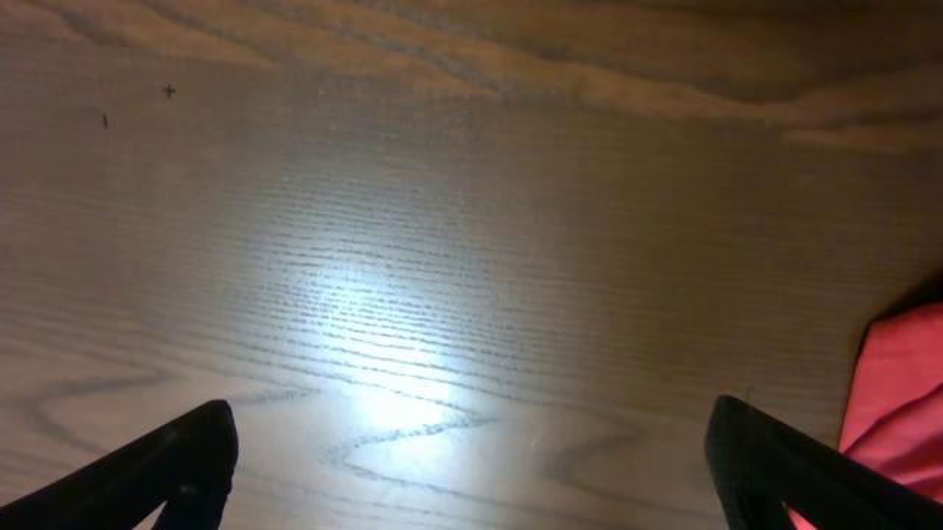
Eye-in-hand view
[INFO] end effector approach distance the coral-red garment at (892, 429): 5.4 inches
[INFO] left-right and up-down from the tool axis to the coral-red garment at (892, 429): Right by 9.5 inches; down by 5.0 inches
